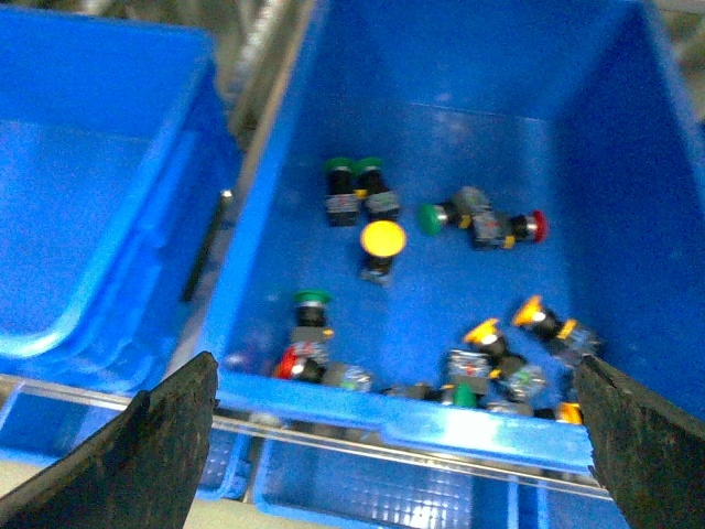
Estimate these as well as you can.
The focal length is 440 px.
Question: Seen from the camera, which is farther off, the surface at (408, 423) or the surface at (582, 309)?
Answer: The surface at (582, 309).

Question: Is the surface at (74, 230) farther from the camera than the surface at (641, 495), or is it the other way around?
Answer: The surface at (74, 230).

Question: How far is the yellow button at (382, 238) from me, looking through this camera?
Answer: Around 435 mm.

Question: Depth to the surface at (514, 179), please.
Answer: Around 543 mm.

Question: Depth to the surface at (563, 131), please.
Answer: Around 573 mm.

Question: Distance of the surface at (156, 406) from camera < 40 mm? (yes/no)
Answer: No.

